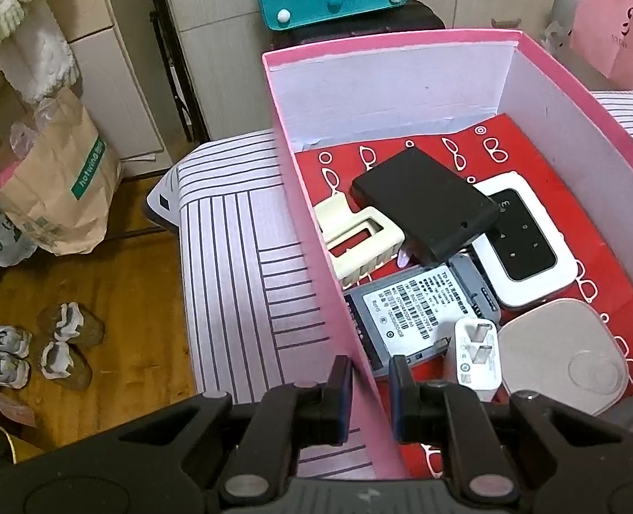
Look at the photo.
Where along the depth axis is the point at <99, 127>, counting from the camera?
1.117 m

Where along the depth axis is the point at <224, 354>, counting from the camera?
0.263 m

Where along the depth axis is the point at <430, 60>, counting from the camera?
0.287 m

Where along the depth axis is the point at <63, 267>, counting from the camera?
1.173 m

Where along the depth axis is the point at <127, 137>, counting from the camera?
1.166 m

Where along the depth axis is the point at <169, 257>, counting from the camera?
1.141 m

